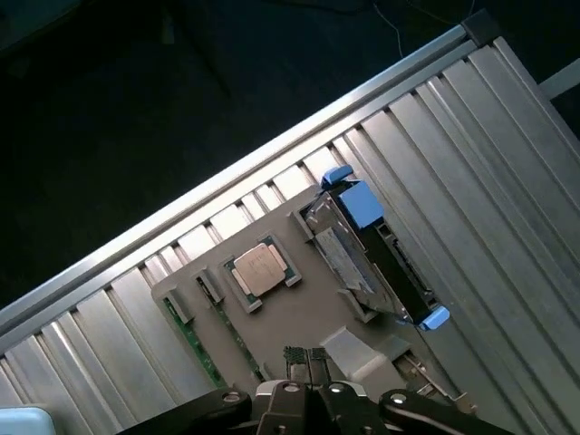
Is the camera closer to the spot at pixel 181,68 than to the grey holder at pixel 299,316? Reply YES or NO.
NO.

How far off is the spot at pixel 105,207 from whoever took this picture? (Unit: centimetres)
120.2 cm.

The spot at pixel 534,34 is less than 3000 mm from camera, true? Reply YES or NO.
YES.

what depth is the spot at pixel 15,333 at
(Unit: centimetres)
35.0 cm.

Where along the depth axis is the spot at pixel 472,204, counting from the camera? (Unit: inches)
15.9 in.

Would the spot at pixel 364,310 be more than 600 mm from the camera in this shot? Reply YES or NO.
NO.

